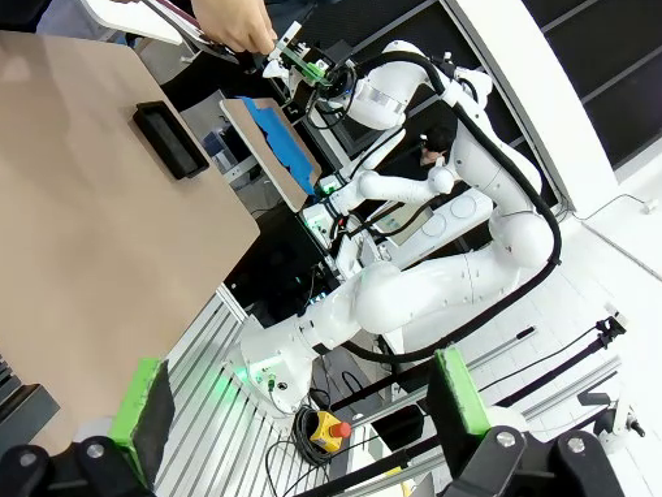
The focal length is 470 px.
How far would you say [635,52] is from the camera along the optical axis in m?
4.109

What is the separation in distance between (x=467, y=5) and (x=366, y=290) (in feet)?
13.721

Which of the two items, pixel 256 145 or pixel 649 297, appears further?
pixel 649 297

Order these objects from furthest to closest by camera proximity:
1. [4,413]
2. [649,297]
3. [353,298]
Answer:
[649,297]
[353,298]
[4,413]

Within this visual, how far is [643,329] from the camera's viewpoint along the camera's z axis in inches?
105.47

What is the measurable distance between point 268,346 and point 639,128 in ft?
16.942

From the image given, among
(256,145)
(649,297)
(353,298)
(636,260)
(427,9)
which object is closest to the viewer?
(353,298)

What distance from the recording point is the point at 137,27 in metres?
1.201

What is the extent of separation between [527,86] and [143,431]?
492.8cm

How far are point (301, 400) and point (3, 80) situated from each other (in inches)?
35.52

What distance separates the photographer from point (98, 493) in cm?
8.4

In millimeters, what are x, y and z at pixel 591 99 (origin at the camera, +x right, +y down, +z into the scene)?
(2795, -1551, 4335)

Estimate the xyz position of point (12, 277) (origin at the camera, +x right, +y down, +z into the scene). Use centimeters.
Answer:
(-34.5, 3.5, 43.0)

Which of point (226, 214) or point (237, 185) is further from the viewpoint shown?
point (237, 185)

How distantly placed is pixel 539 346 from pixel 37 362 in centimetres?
359.7

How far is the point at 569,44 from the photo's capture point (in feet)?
13.670

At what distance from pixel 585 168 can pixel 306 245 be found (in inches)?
148.98

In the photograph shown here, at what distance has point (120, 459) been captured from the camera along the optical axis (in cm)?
9.3

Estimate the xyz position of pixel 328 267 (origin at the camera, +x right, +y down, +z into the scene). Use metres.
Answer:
(-0.011, 0.086, 2.141)

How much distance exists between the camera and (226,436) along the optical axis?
84.1 centimetres

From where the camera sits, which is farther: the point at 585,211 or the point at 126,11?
the point at 585,211

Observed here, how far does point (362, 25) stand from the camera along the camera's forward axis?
172.70 inches

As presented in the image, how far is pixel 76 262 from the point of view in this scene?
0.539 meters
